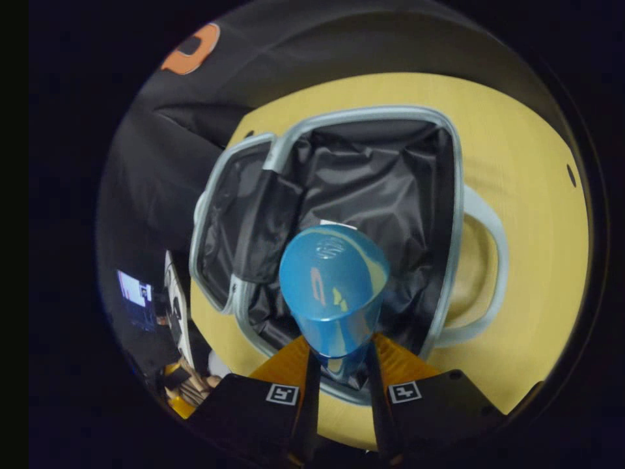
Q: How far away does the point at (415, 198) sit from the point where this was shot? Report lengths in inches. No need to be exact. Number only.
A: 8
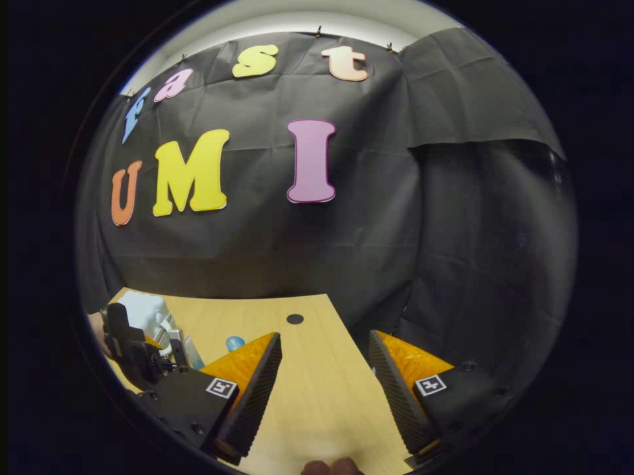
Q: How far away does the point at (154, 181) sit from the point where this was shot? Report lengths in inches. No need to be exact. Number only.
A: 25
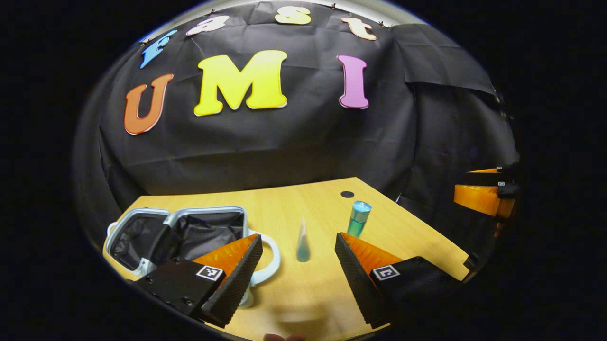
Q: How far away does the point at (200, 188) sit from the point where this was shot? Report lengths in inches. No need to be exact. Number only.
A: 21
